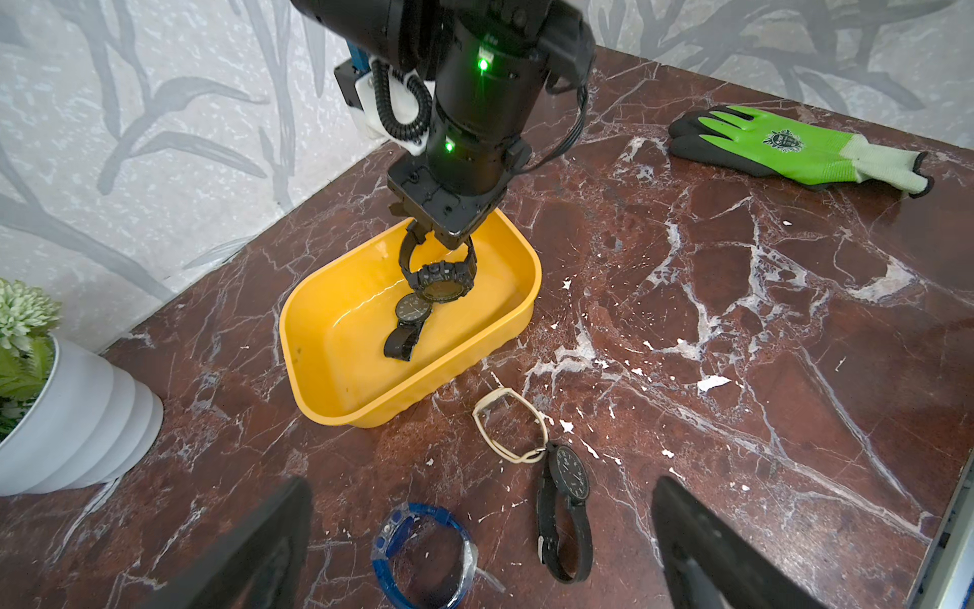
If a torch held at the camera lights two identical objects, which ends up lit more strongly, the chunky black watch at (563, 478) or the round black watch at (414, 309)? the chunky black watch
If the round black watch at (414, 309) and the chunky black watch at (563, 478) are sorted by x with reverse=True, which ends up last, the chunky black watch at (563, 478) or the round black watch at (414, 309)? the round black watch
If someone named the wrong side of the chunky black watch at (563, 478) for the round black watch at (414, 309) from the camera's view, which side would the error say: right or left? right
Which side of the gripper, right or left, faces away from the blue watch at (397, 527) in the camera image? right
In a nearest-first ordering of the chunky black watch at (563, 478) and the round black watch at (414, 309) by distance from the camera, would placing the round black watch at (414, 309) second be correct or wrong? correct
